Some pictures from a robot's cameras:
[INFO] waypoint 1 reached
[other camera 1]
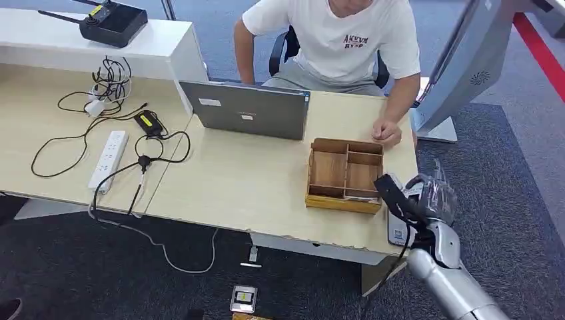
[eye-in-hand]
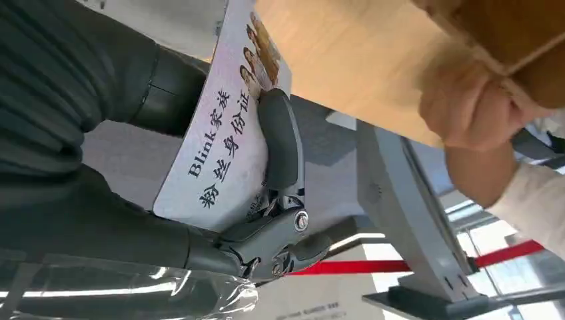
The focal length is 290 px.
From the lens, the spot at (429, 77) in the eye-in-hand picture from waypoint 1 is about 1 ft away.
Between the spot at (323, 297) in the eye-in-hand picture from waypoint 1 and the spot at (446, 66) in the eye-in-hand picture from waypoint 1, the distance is 10 ft.
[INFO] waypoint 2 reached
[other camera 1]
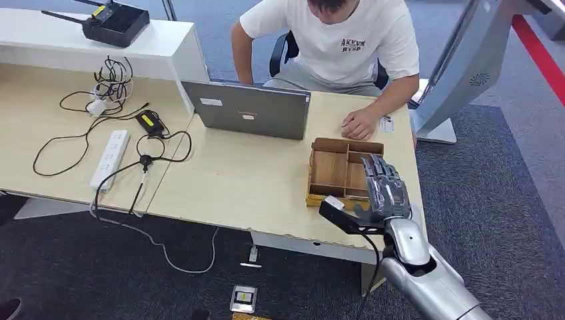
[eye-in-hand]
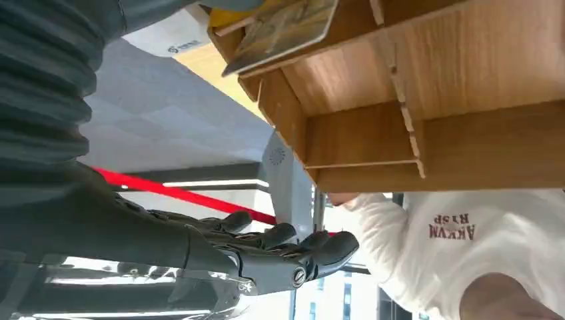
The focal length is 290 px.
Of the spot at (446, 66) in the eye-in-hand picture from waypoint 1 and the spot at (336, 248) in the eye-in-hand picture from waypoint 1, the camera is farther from the spot at (336, 248) in the eye-in-hand picture from waypoint 1.
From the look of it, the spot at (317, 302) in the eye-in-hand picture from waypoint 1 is 10 ft from the camera.
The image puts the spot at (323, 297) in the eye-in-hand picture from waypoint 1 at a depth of 10 ft.
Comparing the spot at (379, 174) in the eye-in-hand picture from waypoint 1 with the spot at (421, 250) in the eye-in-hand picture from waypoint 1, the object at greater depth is the spot at (379, 174) in the eye-in-hand picture from waypoint 1.
